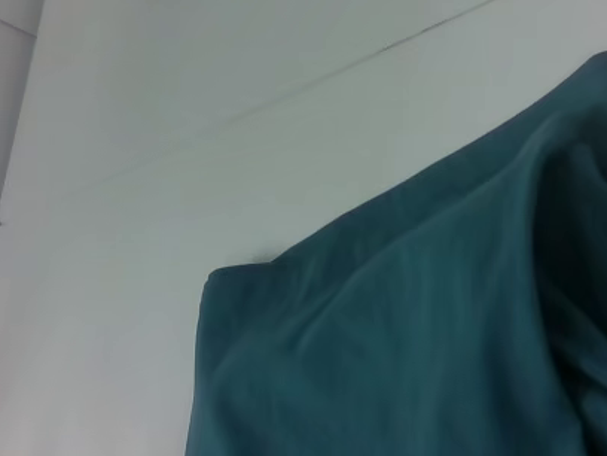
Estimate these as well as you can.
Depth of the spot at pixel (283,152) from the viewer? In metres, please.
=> approx. 0.554 m
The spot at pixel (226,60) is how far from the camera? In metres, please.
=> approx. 0.652 m
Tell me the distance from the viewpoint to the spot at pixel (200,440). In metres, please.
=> approx. 0.495 m
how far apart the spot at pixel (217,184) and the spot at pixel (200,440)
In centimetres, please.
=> approx. 18.4 cm
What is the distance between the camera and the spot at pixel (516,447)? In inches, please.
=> approx. 13.5 in
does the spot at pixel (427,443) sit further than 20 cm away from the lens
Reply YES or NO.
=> YES
